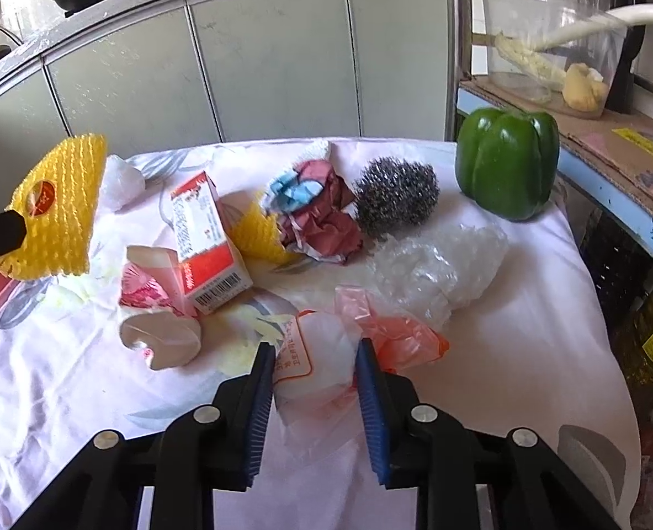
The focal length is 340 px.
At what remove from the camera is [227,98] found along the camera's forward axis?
75.9cm

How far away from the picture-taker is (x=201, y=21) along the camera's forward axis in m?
0.604

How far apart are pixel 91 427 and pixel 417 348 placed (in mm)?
191

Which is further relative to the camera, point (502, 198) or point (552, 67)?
point (552, 67)

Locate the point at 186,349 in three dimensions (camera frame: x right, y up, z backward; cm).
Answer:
(-8.1, -5.0, -18.1)

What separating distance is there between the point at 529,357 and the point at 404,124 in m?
0.954

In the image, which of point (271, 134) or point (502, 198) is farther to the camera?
point (271, 134)

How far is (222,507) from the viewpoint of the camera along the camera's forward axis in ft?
0.409

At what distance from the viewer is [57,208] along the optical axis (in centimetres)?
11.9

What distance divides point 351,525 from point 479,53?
556 mm

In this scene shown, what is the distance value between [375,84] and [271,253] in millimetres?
815

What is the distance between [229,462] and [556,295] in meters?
0.211

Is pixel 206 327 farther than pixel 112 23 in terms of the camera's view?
No

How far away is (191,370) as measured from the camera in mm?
182

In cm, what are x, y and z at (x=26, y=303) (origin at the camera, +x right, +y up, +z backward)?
(-28.4, -3.7, -22.8)

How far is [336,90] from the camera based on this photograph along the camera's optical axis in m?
0.837

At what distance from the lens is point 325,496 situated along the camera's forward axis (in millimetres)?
128

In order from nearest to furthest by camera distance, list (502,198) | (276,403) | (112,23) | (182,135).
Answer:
(276,403) → (502,198) → (112,23) → (182,135)

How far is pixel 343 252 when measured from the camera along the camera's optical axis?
8.87 inches

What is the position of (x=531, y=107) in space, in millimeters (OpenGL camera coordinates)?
(256, 195, -333)

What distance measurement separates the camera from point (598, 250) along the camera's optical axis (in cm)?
48.1

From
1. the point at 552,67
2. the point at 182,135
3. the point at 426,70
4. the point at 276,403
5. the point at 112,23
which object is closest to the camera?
the point at 276,403

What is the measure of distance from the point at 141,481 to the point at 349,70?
37.38 inches
